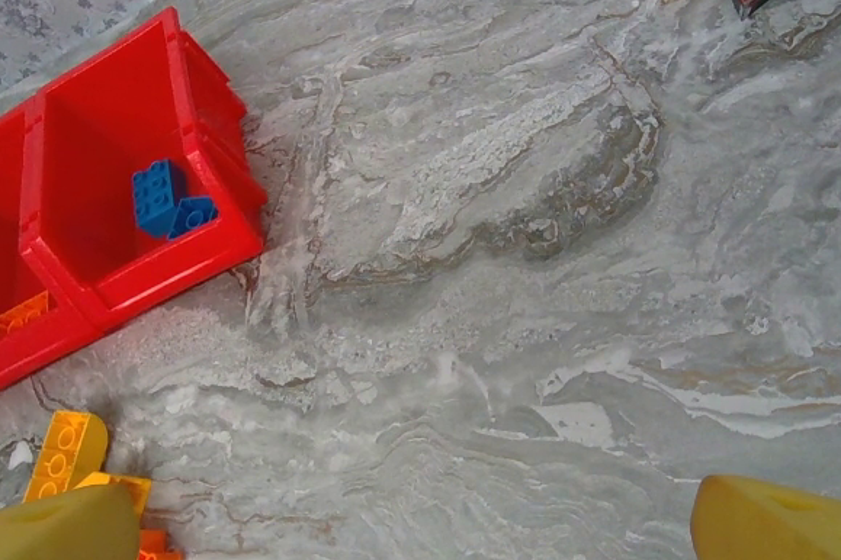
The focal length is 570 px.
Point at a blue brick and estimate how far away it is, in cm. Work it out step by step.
Pixel: (160, 187)
Edge pixels: (159, 161), (159, 237)
Apparent span = 237 - 161 = 76 px
Physical span: about 5.4 cm
Depth = focal length * physical span / apparent span = 570 * 5.4 / 76 = 40.5 cm
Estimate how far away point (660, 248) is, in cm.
27.4
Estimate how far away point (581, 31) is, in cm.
34.1
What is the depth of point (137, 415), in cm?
35.4
